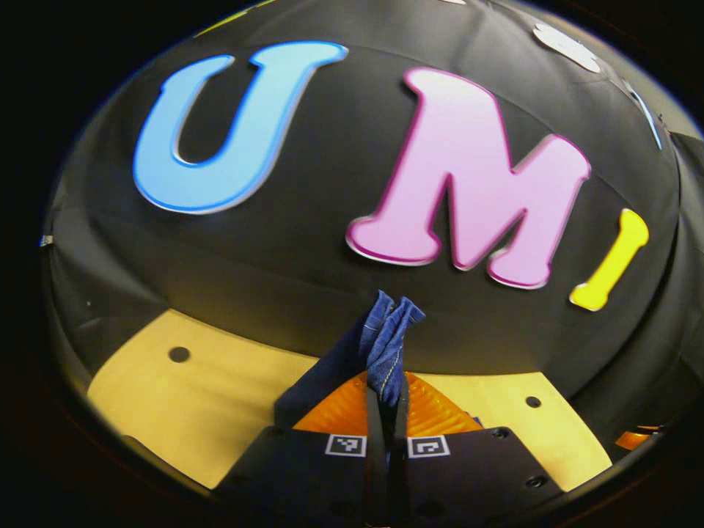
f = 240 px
How much farther from the viewer is point (467, 390) than point (501, 107)? Answer: 0.242 metres
How far into the scene is the wooden table at (215, 396), counting from the camera? Answer: 0.317 metres
What's the depth to point (518, 188)? Answer: 0.248 metres
i need the depth for point (355, 413) Answer: 0.083 metres
Would you say point (540, 166) is behind point (232, 350), depth-wise, from the camera's view? Return a boolean. Answer: false
how far is the wooden table at (215, 396) from point (492, 160) in real life Answer: 0.622 metres
Along the viewing direction, how far away is point (492, 160)? Answer: 0.235 metres
